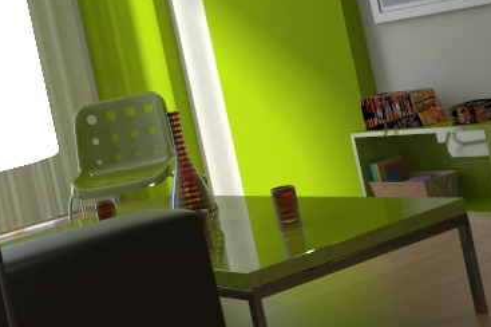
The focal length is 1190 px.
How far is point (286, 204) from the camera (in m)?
3.637
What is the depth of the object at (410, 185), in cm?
530.3
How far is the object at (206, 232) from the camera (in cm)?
356.1
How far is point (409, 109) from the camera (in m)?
5.210
